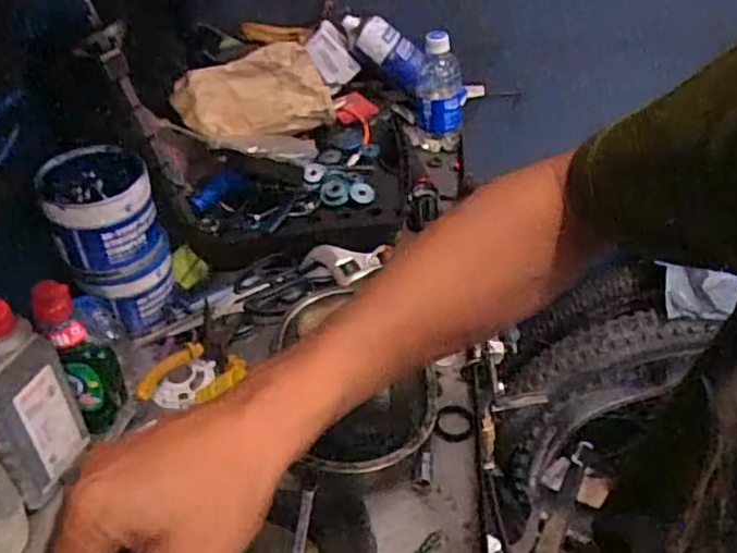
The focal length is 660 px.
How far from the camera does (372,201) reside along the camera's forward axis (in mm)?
791

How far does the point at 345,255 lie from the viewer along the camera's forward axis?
75.5 cm

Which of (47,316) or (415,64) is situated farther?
(415,64)

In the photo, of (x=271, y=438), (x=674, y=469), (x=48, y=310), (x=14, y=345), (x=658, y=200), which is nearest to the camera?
(x=271, y=438)

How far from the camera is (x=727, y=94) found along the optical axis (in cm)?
32.6

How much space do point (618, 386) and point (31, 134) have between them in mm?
1002

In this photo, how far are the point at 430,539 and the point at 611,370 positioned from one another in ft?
2.406

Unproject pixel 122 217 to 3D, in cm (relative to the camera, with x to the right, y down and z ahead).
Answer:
(-23.1, -5.6, 61.7)

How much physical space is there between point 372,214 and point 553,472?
70.1 cm

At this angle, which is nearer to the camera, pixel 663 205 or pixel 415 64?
pixel 663 205

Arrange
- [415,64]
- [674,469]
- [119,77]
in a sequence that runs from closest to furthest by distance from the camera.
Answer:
[119,77], [415,64], [674,469]

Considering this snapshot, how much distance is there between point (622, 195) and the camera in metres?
0.372

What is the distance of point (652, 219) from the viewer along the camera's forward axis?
377mm

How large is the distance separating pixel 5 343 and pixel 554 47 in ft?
2.853

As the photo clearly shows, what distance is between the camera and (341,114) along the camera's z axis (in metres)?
0.957

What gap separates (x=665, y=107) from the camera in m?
0.336

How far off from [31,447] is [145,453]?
1.000 feet

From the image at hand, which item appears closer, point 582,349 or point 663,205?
point 663,205

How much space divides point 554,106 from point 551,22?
0.224 meters

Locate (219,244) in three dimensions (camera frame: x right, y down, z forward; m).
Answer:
(-0.175, -0.038, 0.773)

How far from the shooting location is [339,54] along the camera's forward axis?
39.42 inches

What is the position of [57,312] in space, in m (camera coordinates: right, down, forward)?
(-0.258, 0.030, 0.542)

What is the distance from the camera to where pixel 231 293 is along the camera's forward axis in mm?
727
